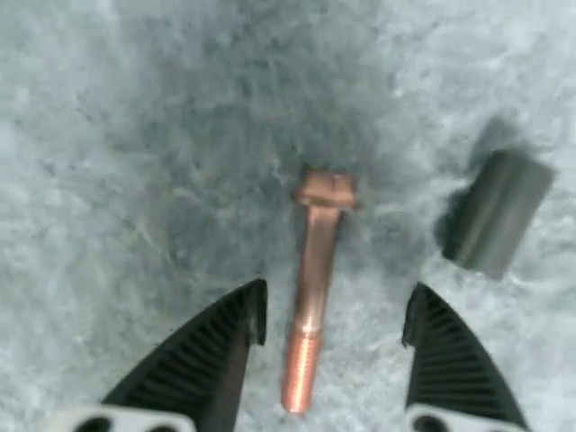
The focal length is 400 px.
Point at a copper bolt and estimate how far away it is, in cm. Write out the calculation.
Position in the image: (327, 193)
Opposite edges: (311, 399), (327, 173)
Size in the image = √((327 − 311)² + (399 − 173)²) = 227 px
Physical size ≈ 7.1 cm
Distance = focal length × physical size / size in the image = 400 × 7.1 / 227 = 12.5 cm
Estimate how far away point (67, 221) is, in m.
0.13
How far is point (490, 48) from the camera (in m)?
0.12
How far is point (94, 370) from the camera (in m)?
0.13
